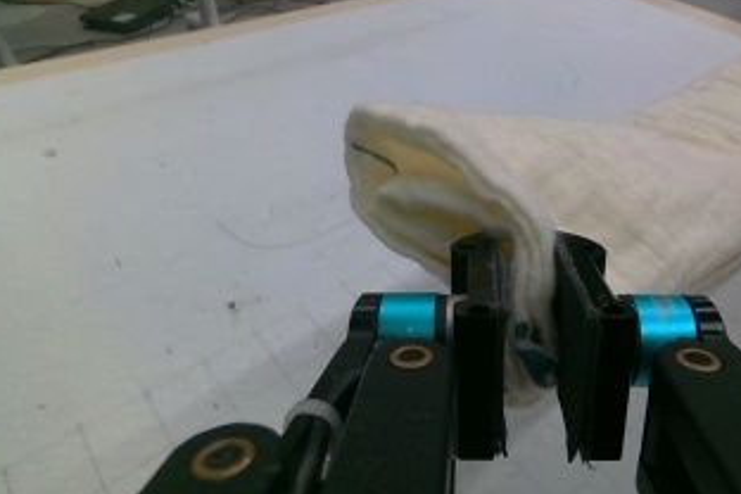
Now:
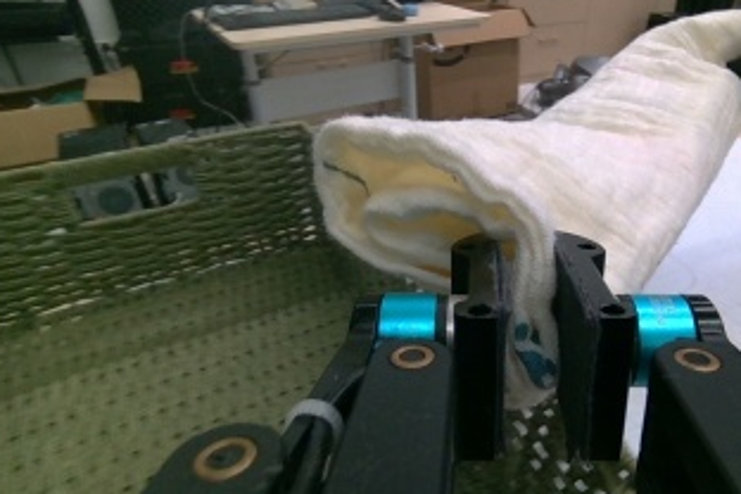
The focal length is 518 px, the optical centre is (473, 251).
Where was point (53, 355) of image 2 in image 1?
out of view
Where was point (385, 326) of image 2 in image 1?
on the gripper
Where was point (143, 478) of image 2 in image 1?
out of view
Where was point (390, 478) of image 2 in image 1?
on the gripper
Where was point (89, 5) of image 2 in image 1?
out of view
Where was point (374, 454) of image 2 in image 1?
on the gripper
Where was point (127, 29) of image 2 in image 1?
out of view
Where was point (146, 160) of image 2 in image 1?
out of view
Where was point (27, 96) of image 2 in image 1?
out of view
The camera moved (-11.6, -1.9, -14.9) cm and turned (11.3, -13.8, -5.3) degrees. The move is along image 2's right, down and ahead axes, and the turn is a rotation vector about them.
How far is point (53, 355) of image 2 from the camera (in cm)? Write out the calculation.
Match in image 1: out of view, so can't triangulate
Depth by eye ≈ 35.6 cm
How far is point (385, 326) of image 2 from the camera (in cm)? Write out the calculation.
Match in image 1: it moves with the camera, so can't triangulate
Depth by eye ≈ 8.2 cm
